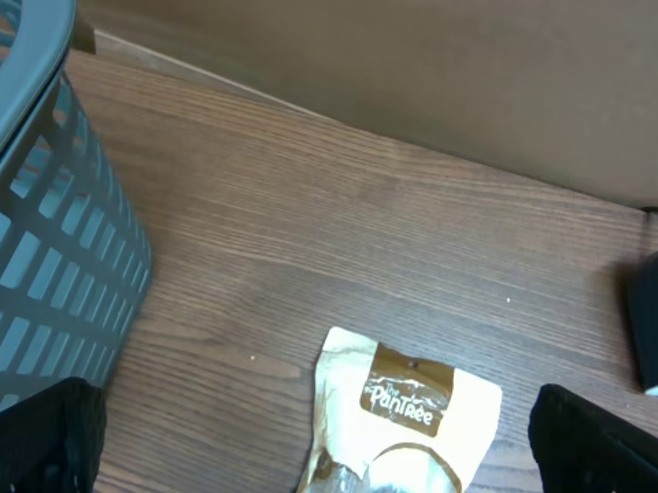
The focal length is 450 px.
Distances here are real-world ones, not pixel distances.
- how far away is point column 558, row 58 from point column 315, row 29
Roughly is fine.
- Around 21 centimeters
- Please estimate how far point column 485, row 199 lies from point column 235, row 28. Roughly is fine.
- Around 31 centimeters
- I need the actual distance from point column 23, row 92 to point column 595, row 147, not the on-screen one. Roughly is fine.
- Around 44 centimeters
